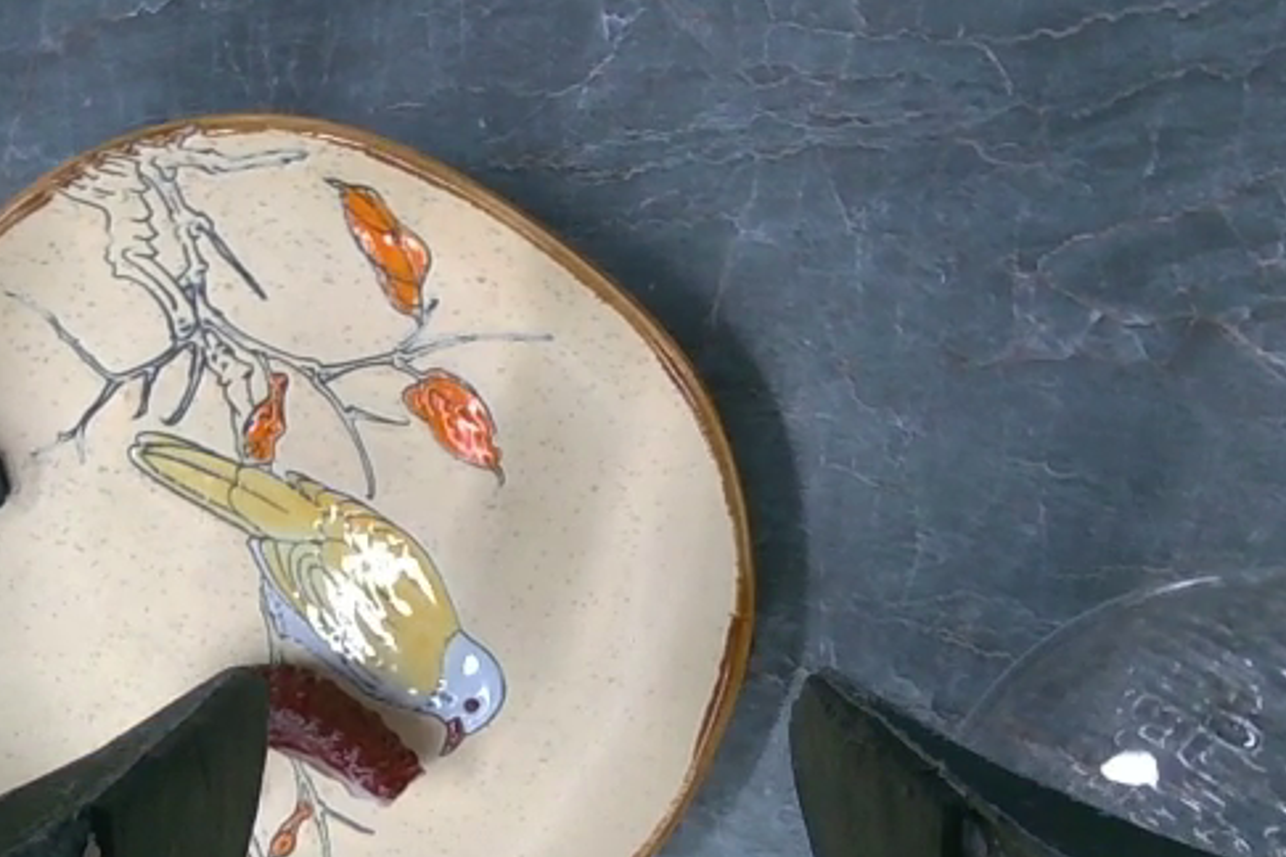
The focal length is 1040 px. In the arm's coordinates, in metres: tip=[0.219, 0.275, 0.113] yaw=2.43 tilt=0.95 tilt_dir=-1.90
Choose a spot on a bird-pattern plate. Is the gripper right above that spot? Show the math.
Bird-pattern plate: pixel (318, 416)
Going straight down, the gripper lands at: (697, 647)
Error right in the picture: about -0.082 m
Error up in the picture: about 0.051 m
Picture right, in the arm's axes = (cos(yaw), sin(yaw)) = (cos(2.43), sin(2.43)) = (-0.757, 0.653)
Picture up, in the arm's axes = (-sin(yaw), cos(yaw)) = (-0.653, -0.757)
Move = error right * picture right + error up * picture up = -0.082 * (-0.757, 0.653) + 0.051 * (-0.653, -0.757) = (0.029, -0.092) m
New position = tip + move = (0.219, 0.275) + (0.029, -0.092) = (0.248, 0.183) m
Length of the move = sqrt(0.029^2 + (-0.092)^2) = 0.096 m
Lined up (within 0.02 m)? 0.096 >= 0.02, so no
